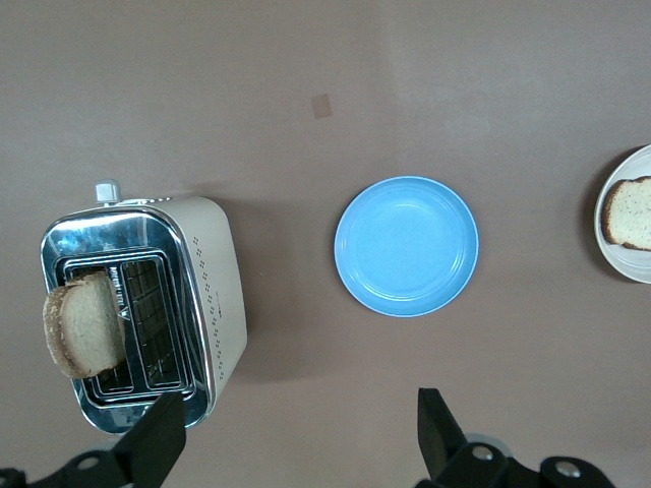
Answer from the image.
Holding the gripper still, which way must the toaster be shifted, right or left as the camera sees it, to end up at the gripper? right
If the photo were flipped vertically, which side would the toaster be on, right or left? left
